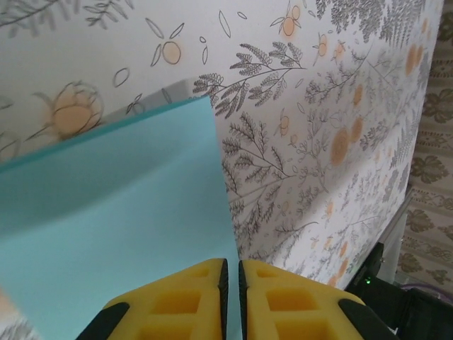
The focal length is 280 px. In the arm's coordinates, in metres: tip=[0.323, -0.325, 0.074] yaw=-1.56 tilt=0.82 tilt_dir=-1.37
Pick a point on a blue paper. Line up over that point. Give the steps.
Blue paper: at (107, 212)
Spot straight below the gripper: (150, 220)
Gap right in the image ≈ -0.019 m
Gap up in the image ≈ 0.012 m
Image right, in the arm's axes = (cos(yaw), sin(yaw)) = (cos(-1.56), sin(-1.56)) = (0.011, -1.000)
Image up, in the arm's axes = (-sin(yaw), cos(yaw)) = (1.000, 0.011)
Move = gap right · image right + gap up · image up = -0.019 · (0.011, -1.000) + 0.012 · (1.000, 0.011) = (0.012, 0.019) m
Target = tip + move = (0.323, -0.325) + (0.012, 0.019) = (0.335, -0.306) m
Distance to move = √(0.012² + 0.019²) = 0.022 m
Lined up before moving (within 0.02 m)? 0.022 ≥ 0.02, so no
